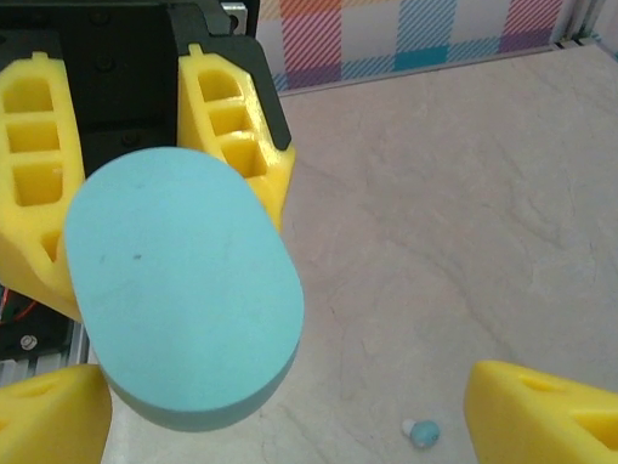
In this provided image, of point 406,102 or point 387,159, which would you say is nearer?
point 387,159

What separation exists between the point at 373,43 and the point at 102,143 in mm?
641

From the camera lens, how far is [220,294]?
0.085 m

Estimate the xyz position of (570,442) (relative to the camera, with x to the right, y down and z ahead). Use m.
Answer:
(0.034, 0.027, 0.065)

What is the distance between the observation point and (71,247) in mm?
87

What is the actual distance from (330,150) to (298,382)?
0.293 metres

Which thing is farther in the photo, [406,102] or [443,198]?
[406,102]

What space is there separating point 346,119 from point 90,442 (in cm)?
57.8

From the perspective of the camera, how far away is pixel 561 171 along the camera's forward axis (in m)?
0.547

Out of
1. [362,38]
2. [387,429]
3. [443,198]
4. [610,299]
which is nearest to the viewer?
[387,429]

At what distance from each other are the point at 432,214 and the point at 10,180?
1.516ft

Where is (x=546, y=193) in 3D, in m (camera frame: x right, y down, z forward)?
(0.257, -0.042, 0.529)

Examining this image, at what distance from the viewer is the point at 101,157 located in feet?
0.525

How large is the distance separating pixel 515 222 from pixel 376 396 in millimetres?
239

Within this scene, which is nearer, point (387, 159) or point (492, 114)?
point (387, 159)

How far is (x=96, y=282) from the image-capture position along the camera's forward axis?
8.3 centimetres

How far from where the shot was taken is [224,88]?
130 millimetres

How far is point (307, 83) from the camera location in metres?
0.752

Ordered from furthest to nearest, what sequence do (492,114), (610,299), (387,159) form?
(492,114)
(387,159)
(610,299)

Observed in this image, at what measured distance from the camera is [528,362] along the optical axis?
41.2cm

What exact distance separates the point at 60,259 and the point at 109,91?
0.244 ft

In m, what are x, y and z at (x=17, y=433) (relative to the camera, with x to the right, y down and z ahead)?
(-0.040, 0.028, 0.064)

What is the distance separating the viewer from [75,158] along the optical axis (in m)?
0.106
